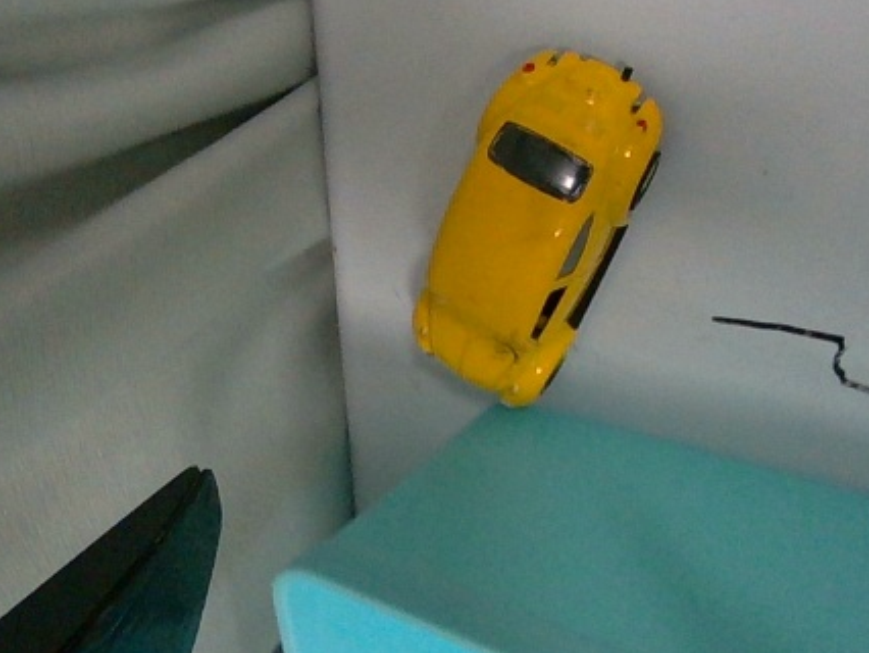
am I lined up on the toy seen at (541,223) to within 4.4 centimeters yes
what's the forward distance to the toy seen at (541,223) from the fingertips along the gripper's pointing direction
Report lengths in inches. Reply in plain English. The remaining forward travel before the fingers are even with the toy seen at (541,223) is 4.3 inches.
